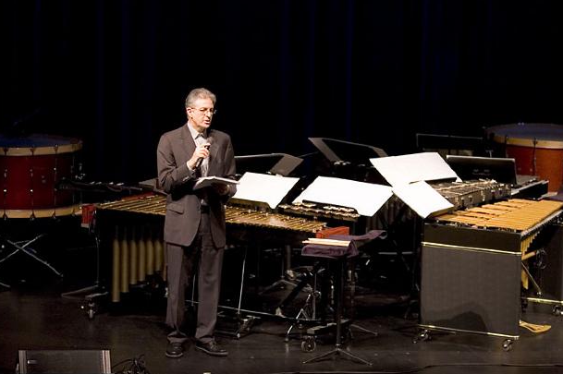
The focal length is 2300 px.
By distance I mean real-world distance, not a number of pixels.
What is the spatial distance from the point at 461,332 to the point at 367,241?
1.24 metres

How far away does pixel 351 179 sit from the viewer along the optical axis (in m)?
17.3

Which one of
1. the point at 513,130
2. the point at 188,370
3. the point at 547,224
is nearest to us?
the point at 188,370

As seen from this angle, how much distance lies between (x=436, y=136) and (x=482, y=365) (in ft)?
14.1

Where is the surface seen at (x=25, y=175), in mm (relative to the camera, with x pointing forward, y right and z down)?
(18015, -2006, -87)

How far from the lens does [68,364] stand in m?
12.5

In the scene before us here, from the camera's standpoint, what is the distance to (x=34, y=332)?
15.4 meters

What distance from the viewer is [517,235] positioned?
48.2ft

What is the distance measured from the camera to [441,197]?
1537 cm

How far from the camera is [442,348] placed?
15.2 meters

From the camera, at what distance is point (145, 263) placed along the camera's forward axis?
16.1 metres

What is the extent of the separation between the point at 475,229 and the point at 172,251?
78.6 inches

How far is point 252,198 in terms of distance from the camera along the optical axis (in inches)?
637

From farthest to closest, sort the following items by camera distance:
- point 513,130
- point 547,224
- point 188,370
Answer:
point 513,130 > point 547,224 > point 188,370

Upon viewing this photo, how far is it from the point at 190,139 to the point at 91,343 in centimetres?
164

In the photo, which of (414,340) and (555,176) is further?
(555,176)

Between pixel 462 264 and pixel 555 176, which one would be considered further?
pixel 555 176

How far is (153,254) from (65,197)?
2.60 m

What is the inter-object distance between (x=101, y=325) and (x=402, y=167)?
7.84ft

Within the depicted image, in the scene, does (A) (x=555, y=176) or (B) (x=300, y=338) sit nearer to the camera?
(B) (x=300, y=338)

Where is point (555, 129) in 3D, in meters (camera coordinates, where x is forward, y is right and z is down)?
(20.13, 2.40, -0.50)

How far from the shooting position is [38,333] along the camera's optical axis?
50.5ft

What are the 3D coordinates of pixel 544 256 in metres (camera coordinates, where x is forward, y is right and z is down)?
(17.19, 1.97, 0.52)
